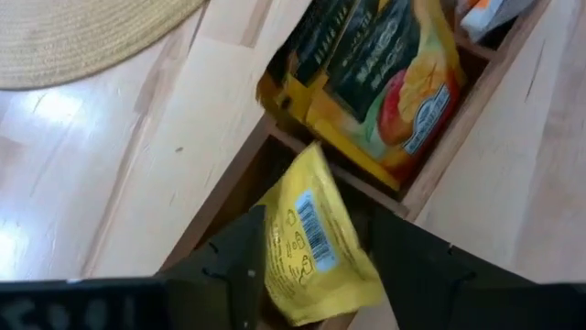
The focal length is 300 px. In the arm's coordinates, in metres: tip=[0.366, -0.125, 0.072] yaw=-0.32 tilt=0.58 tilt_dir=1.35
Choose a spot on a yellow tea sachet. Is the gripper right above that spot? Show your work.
Yellow tea sachet: pixel (310, 239)
Spot straight below the gripper: (323, 219)
Gap right in the picture ~ -0.005 m
Gap up in the picture ~ -0.008 m
Picture right, in the arm's axes = (cos(yaw), sin(yaw)) = (cos(-0.32), sin(-0.32)) = (0.949, -0.315)
Picture up, in the arm's axes = (-sin(yaw), cos(yaw)) = (0.315, 0.949)
Move = gap right * picture right + gap up * picture up = -0.005 * (0.949, -0.315) + (-0.008) * (0.315, 0.949) = (-0.007, -0.006) m
Target = tip + move = (0.366, -0.125) + (-0.007, -0.006) = (0.359, -0.131) m
Distance to move = sqrt((-0.007)**2 + (-0.006)**2) = 0.009 m
Lined up (within 0.02 m)? 0.009 < 0.02, so yes
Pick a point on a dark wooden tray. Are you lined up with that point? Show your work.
Dark wooden tray: pixel (440, 157)
Spot straight below the gripper: (323, 219)
Gap right in the picture ~ 0.048 m
Gap up in the picture ~ 0.024 m
Picture right, in the arm's axes = (cos(yaw), sin(yaw)) = (cos(-0.32), sin(-0.32)) = (0.949, -0.315)
Picture up, in the arm's axes = (-sin(yaw), cos(yaw)) = (0.315, 0.949)
Move = gap right * picture right + gap up * picture up = 0.048 * (0.949, -0.315) + 0.024 * (0.315, 0.949) = (0.053, 0.008) m
Target = tip + move = (0.366, -0.125) + (0.053, 0.008) = (0.419, -0.117) m
Distance to move = sqrt(0.053**2 + 0.008**2) = 0.054 m
Lined up (within 0.02 m)? 0.054 >= 0.02, so no
